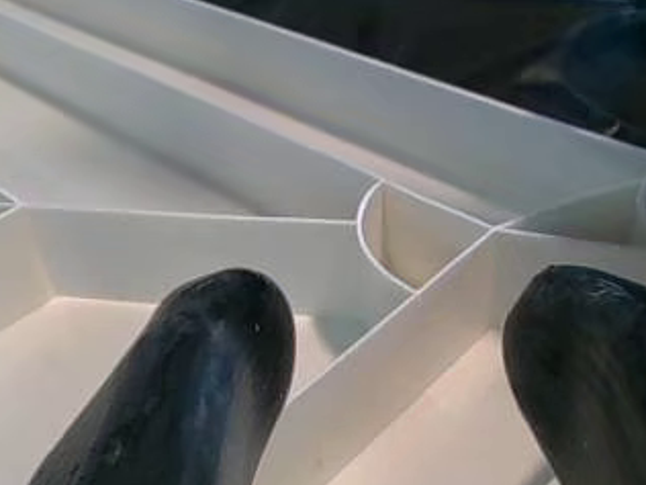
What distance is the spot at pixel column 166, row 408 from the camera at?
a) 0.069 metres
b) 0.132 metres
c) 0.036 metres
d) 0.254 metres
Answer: a
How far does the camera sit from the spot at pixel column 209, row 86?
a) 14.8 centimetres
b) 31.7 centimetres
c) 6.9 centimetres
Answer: b
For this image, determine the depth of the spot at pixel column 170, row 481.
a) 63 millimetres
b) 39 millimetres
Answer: a
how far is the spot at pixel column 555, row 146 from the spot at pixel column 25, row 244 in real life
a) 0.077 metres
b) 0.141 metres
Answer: b
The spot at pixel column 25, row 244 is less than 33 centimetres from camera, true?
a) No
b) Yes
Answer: b
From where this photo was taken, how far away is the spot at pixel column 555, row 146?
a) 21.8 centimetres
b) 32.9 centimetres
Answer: a
